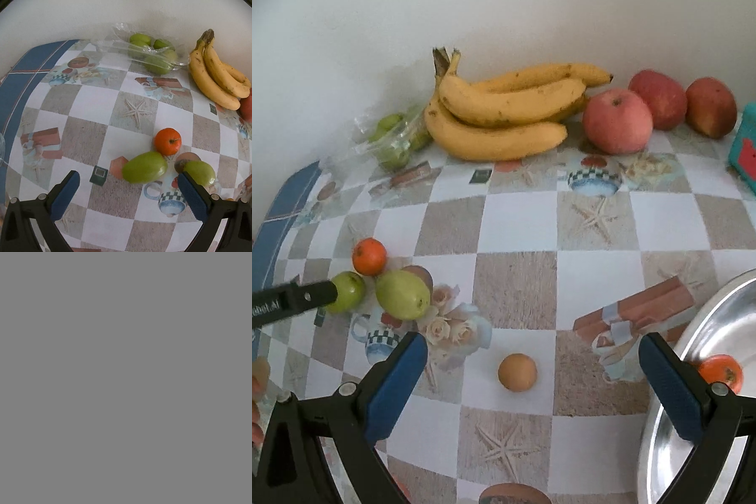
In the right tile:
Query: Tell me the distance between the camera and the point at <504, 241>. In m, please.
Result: 0.219
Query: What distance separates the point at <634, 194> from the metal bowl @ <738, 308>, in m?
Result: 0.136
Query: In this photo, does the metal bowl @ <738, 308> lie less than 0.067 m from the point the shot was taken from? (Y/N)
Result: N.
